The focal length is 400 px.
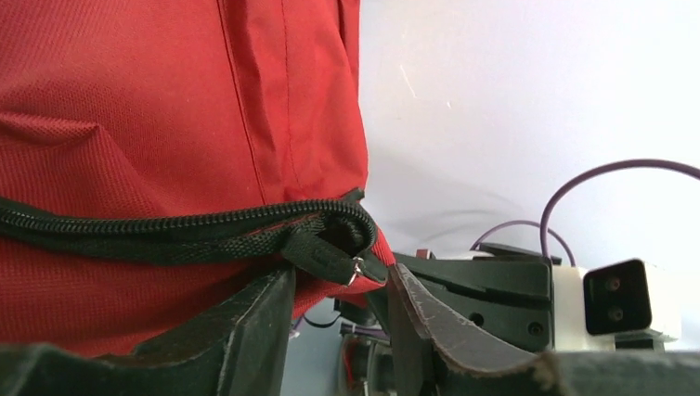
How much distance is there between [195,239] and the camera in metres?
0.123

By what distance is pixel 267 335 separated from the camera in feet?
0.350

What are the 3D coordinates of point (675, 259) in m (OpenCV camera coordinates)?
(0.510, 0.096, 0.606)

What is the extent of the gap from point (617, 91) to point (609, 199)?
17.4cm

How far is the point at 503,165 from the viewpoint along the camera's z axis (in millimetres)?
699

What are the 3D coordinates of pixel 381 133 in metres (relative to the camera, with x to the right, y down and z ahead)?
(0.058, -0.121, 0.746)

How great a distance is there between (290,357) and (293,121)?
1.339 feet

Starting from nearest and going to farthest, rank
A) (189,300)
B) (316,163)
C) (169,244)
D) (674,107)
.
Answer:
1. (169,244)
2. (189,300)
3. (316,163)
4. (674,107)

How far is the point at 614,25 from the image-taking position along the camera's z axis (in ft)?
1.985

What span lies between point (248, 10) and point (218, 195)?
100 millimetres

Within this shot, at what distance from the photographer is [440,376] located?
0.207 feet

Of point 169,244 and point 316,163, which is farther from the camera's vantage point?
point 316,163

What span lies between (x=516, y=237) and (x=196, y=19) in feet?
2.175

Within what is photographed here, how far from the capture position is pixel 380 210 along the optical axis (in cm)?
78.6

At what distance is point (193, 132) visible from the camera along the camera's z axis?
0.193m

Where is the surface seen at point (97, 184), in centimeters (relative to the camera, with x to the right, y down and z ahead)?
(-8.5, -0.5, 13.6)

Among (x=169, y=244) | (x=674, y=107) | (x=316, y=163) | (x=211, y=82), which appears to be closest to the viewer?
(x=169, y=244)

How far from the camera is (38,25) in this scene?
12.8 centimetres

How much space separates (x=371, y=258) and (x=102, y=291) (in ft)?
0.300

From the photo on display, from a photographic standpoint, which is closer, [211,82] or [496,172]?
[211,82]

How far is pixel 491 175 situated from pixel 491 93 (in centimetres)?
14.3

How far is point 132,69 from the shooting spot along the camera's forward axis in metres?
0.157
